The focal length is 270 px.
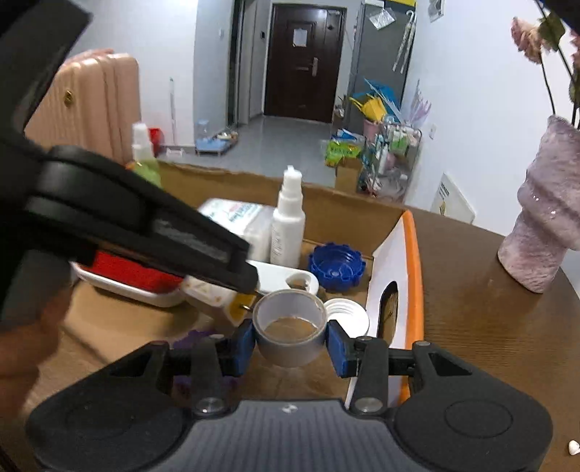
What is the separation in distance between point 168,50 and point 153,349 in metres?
2.942

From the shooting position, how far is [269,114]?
164.73 inches

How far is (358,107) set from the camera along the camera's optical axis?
2178 millimetres

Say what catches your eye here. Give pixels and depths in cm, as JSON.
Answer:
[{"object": "cream block", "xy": [214, 294], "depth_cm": 18.0}, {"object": "brown round table", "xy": [489, 327], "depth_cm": 22.9}, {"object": "white lid", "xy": [346, 312], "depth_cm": 21.3}]

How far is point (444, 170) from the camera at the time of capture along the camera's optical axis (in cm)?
113.0

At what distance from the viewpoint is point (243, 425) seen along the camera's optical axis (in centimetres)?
5.3

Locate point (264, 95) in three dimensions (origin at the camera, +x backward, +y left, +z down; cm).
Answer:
(-398.0, 45.5, -280.9)

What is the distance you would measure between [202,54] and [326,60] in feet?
7.599

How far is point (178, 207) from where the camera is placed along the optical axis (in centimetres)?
8.6

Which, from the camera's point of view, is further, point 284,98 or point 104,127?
point 284,98

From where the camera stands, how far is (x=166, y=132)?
8.024 ft

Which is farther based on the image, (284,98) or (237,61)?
(284,98)

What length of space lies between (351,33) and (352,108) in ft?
6.762

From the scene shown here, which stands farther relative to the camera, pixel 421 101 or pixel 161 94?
pixel 161 94

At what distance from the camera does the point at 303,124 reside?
3.879 metres

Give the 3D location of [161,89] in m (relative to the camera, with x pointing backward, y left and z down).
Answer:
(-2.116, 1.324, -1.745)

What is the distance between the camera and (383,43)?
1.882 metres

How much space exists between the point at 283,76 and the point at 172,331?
15.317ft
